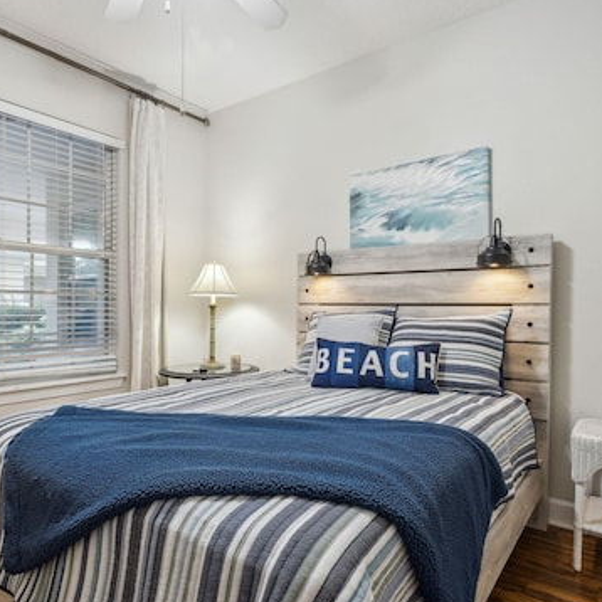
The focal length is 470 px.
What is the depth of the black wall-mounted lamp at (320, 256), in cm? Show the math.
Edge pixels: (318, 236), (318, 275)
Physical size ≈ 26.0 cm
Size in the image = 275 - 236 = 39 px
Depth = focal length · physical size / size in the image = 470 · 26.0 / 39 = 313.3 cm
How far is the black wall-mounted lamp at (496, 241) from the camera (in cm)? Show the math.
Edge pixels: (495, 217), (495, 268)
Physical size ≈ 25.8 cm
Size in the image = 268 - 217 = 51 px
Depth = focal length · physical size / size in the image = 470 · 25.8 / 51 = 237.8 cm
